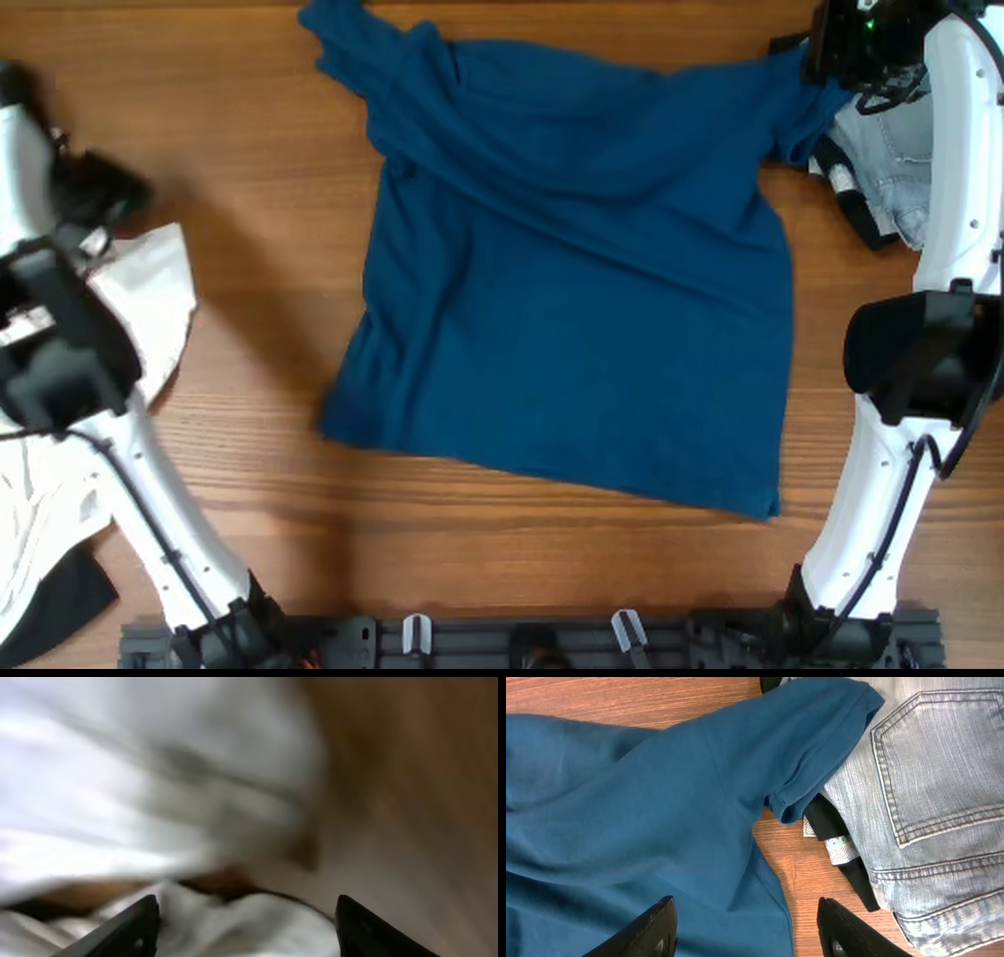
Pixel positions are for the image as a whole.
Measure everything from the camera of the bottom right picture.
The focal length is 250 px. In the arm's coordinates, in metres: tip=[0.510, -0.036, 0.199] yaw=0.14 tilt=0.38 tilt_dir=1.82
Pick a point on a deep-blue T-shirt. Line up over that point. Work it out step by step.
Deep-blue T-shirt: pixel (623, 809)
Spot straight below the gripper: (761, 836)
Gap right in the image ≈ -0.155 m
Gap up in the image ≈ 0.033 m
Image right, in the arm's axes = (cos(yaw), sin(yaw)) = (cos(0.14), sin(0.14)) = (0.990, 0.140)
Image up, in the arm's axes = (-sin(yaw), cos(yaw)) = (-0.140, 0.990)
Move = gap right · image right + gap up · image up = -0.155 · (0.990, 0.140) + 0.033 · (-0.140, 0.990) = (-0.158, 0.011) m
Target = tip + move = (0.510, -0.036) + (-0.158, 0.011) = (0.352, -0.025) m
Length of the move = √((-0.158)² + 0.011²) = 0.158 m
Lined up before the move (within 0.02 m)? 0.158 ≥ 0.02, so no
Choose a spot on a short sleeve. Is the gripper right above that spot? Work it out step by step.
Short sleeve: pixel (818, 731)
Spot straight below the gripper: (761, 836)
Gap right in the image ≈ 0.047 m
Gap up in the image ≈ 0.099 m
Image right, in the arm's axes = (cos(yaw), sin(yaw)) = (cos(0.14), sin(0.14)) = (0.990, 0.140)
Image up, in the arm's axes = (-sin(yaw), cos(yaw)) = (-0.140, 0.990)
Move = gap right · image right + gap up · image up = 0.047 · (0.990, 0.140) + 0.099 · (-0.140, 0.990) = (0.033, 0.105) m
Target = tip + move = (0.510, -0.036) + (0.033, 0.105) = (0.543, 0.069) m
Length of the move = √(0.033² + 0.105²) = 0.110 m
Lined up (within 0.02 m)? 0.110 ≥ 0.02, so no
